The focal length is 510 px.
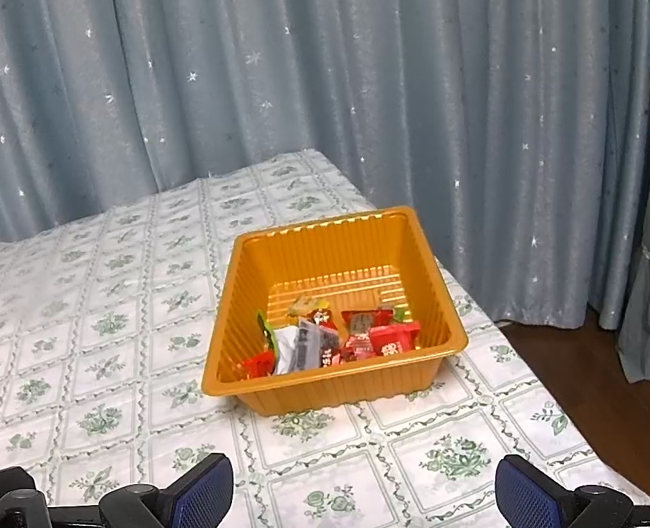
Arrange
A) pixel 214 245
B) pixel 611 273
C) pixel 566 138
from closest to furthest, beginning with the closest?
pixel 214 245 → pixel 566 138 → pixel 611 273

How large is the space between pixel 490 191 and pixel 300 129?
1.847 ft

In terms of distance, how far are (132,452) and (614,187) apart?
138.5 cm

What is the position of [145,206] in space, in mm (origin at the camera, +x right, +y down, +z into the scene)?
(-347, -118, 967)

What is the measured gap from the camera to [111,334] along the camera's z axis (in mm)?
609

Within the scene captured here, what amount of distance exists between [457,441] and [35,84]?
104.6cm

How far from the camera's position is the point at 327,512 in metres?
0.352

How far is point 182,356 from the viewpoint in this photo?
0.549 meters

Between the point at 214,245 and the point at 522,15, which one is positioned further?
the point at 522,15

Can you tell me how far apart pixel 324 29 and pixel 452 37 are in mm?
267

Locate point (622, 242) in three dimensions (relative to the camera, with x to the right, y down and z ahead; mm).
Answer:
(854, -86, 1336)

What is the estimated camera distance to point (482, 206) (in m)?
1.315

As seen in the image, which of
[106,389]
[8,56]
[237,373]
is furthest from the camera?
[8,56]

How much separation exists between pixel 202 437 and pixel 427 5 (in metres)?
0.941

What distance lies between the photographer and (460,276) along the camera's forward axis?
130.7 cm

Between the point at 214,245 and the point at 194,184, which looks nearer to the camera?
the point at 214,245

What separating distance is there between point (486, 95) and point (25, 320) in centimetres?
108.9

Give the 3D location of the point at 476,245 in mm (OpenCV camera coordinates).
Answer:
(395, -54, 1333)

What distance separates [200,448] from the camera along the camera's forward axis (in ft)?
1.398

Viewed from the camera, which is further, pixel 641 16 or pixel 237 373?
pixel 641 16

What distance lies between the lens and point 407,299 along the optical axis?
56.4 centimetres

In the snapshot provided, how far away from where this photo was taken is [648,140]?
1169 millimetres

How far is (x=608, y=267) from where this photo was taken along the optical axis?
4.660ft
